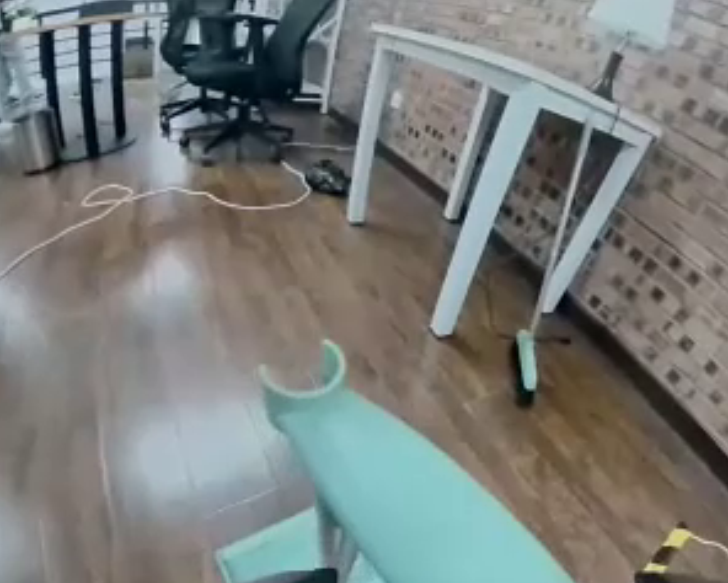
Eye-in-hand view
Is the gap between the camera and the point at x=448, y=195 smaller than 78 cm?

no

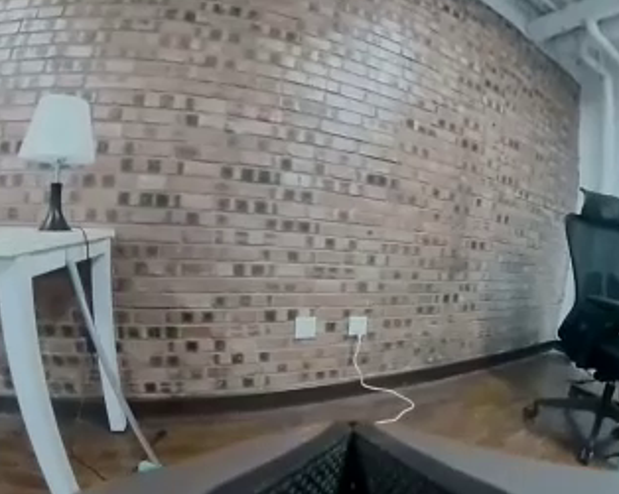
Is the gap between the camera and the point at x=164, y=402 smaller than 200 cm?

yes

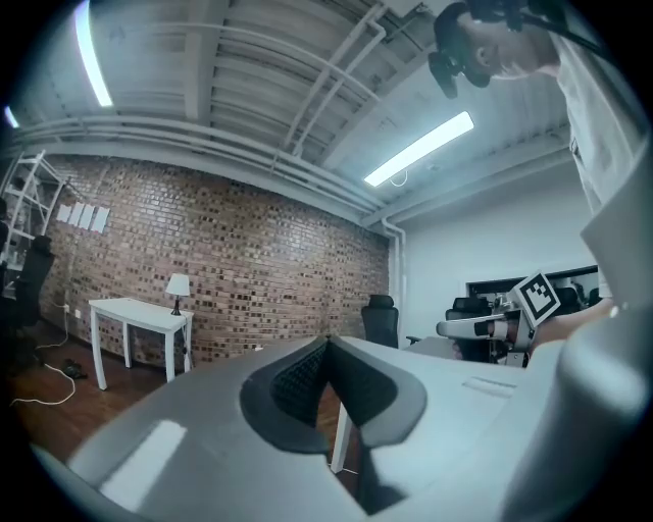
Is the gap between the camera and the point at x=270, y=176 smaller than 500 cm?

yes

